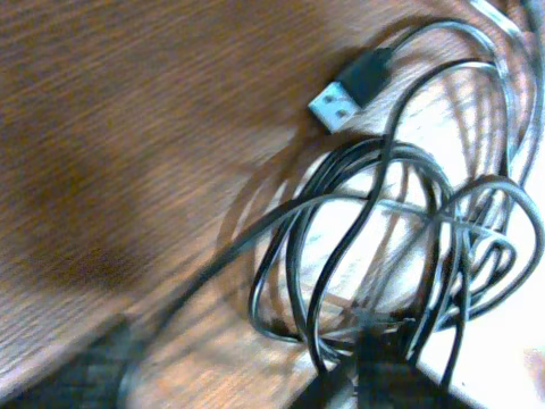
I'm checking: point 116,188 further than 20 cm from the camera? no
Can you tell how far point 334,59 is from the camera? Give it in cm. Somewhere near 12.2 cm.
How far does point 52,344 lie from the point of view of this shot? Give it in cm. Estimated at 9.5 cm.
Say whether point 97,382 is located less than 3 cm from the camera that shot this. no
